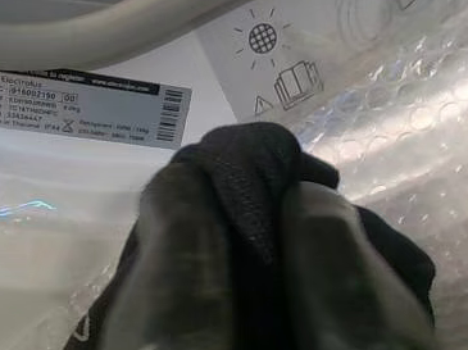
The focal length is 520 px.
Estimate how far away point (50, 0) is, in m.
0.17
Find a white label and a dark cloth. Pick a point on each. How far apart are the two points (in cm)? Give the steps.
White label: pixel (67, 103), depth ≈ 16.4 cm
Dark cloth: pixel (251, 162), depth ≈ 8.8 cm
Gap in the image plane ≈ 5.3 cm
Depth gap = 16.4 - 8.8 = 7.6 cm
Distance = √(gap in the image plane² + depth gap²) = √(5.3² + 7.6²) = 9.3 cm
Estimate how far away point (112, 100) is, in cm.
16.6
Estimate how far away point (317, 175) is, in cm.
10.2
